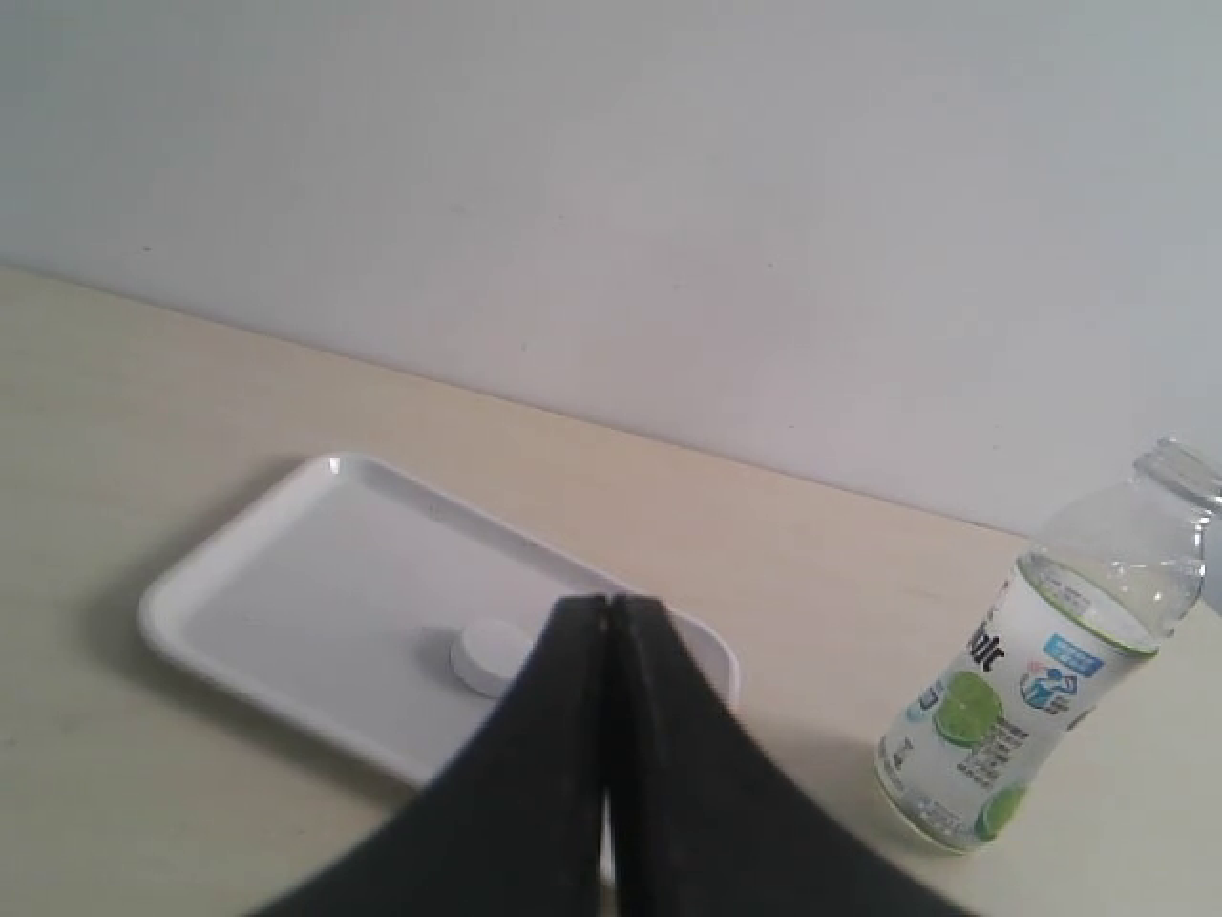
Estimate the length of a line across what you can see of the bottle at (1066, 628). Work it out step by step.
True span ≈ 22.0 cm
Endpoints: (901, 817), (1208, 467)
Apparent span = √((1208 − 901)² + (817 − 467)²) = 466 px
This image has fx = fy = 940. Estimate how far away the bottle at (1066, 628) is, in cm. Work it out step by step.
Depth = focal length × true span / apparent span = 940 × 22.0 / 466 = 44.4 cm
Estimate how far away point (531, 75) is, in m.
0.584
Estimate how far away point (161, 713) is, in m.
0.351
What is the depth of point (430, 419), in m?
0.627
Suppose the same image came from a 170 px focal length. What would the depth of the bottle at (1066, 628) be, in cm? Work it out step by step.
Depth = focal length × true span / apparent span = 170 × 22.0 / 466 = 8.0 cm
